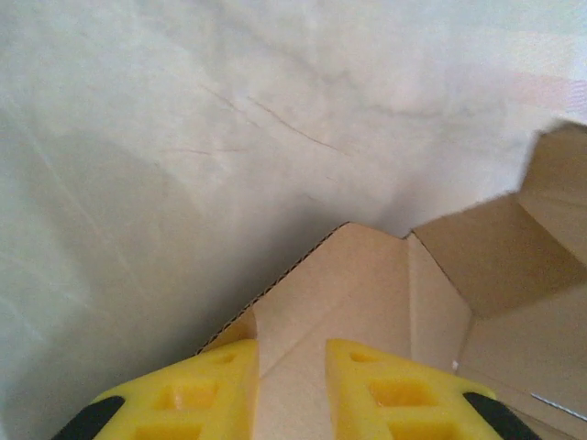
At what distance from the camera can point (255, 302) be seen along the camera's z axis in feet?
0.32

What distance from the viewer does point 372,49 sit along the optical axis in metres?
0.09

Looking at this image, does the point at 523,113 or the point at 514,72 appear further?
the point at 523,113

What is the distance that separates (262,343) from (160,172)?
6.2 cm

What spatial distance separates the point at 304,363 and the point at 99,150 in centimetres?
9.1

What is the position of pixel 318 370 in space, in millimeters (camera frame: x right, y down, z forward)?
(11, 52, 124)

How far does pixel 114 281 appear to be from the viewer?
0.07 metres

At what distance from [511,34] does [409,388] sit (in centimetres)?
15.5

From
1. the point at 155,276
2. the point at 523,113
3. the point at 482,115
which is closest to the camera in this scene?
the point at 155,276

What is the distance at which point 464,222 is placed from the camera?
128 millimetres

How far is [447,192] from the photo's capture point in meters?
0.17

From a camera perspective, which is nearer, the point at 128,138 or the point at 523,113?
the point at 128,138

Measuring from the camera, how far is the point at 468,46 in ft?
0.42

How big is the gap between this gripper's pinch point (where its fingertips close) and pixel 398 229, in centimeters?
8.1

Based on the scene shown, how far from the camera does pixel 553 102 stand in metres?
0.24

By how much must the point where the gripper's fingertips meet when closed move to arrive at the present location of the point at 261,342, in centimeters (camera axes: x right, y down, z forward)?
(-0.9, 0.0, 1.3)

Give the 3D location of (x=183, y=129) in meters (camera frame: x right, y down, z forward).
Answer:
(-0.019, -0.017, 0.067)

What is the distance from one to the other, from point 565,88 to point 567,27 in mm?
70

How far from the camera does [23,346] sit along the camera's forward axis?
0.06 m

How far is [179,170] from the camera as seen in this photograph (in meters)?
0.07

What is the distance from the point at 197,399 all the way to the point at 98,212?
0.04 meters

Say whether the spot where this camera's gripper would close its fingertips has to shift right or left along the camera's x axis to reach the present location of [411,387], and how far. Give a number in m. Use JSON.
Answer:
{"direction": "right", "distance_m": 0.023}

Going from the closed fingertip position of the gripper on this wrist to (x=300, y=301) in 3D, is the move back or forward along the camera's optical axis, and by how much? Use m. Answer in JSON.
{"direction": "forward", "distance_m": 0.021}

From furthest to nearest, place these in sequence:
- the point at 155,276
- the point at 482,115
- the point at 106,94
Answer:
the point at 482,115 > the point at 155,276 > the point at 106,94

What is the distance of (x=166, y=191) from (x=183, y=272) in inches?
0.82

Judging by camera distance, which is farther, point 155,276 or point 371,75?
point 371,75

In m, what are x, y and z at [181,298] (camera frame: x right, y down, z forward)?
(-0.025, 0.018, 0.084)
